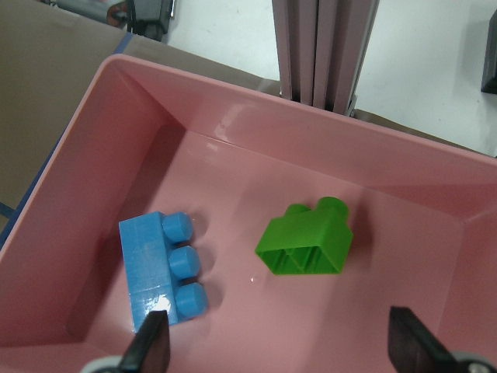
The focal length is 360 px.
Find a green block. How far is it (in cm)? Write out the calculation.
Position in the image: (306, 241)
Endpoints: (262, 235), (352, 235)
Apparent size = 352 − 262 = 90 px
True size ≈ 7.3 cm
Depth = focal length × true size / apparent size = 360 × 7.3 / 90 = 29.2 cm
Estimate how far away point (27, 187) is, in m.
0.38
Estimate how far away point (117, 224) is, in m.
0.35
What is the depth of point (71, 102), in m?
0.40
